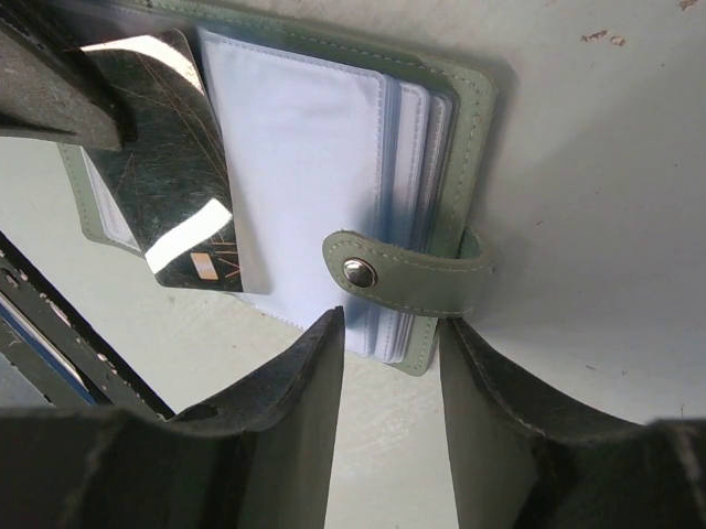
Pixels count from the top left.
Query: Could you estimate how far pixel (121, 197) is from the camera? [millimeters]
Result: About 174 mm
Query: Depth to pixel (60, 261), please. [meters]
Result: About 0.26 m
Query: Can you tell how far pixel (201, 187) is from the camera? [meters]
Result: About 0.16 m
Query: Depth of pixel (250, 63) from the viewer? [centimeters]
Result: About 12 cm
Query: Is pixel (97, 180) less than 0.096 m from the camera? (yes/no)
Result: No
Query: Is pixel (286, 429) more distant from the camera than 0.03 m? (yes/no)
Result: Yes
